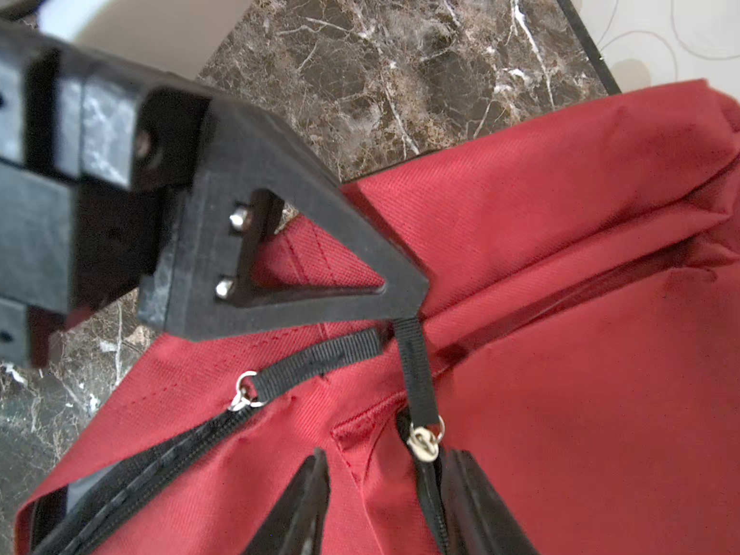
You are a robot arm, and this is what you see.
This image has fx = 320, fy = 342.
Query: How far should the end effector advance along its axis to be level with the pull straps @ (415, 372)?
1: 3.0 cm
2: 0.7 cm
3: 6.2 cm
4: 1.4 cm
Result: 1
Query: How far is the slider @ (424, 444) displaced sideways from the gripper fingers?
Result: Right 1.3 cm
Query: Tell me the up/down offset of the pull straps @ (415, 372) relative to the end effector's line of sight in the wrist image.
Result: Up 0.9 cm
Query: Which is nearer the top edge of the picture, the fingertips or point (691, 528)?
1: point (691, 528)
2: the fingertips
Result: 2
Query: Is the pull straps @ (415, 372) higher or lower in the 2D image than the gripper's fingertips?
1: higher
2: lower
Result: 1
